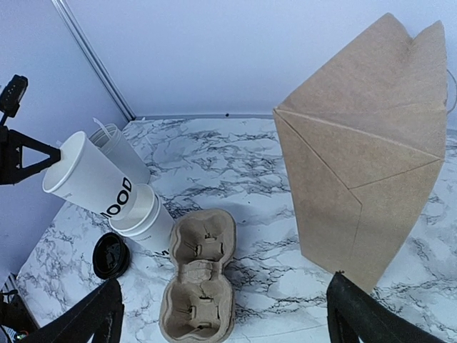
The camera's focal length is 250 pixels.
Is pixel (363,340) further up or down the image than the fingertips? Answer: down
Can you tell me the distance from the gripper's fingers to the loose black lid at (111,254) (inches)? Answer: about 16.9 in
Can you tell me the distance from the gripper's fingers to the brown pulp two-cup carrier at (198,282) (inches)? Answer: about 9.8 in
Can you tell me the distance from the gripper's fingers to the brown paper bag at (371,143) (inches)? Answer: about 4.5 in
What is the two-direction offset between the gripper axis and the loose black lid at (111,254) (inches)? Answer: left by 8.8 in and down by 10.1 in
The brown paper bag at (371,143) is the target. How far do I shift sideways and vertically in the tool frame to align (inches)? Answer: right by 3.4 in and up by 1.8 in
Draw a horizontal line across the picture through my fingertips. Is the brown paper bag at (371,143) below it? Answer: no
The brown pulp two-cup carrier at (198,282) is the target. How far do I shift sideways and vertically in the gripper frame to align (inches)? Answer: left by 1.3 in and down by 7.5 in
